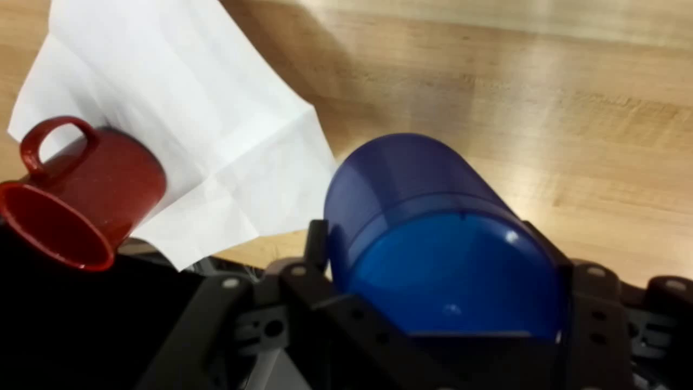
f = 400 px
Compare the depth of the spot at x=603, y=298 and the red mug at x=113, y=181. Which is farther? The red mug at x=113, y=181 is more distant.
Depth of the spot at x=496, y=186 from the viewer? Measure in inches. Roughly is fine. Estimated at 10 inches.
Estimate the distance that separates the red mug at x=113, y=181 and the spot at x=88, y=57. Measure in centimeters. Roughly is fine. Somewhere around 9 centimeters.
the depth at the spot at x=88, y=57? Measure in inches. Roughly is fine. The depth is 11 inches.
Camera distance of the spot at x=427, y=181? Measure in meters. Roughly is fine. Somewhere near 0.13 meters.
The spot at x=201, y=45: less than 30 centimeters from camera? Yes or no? Yes.
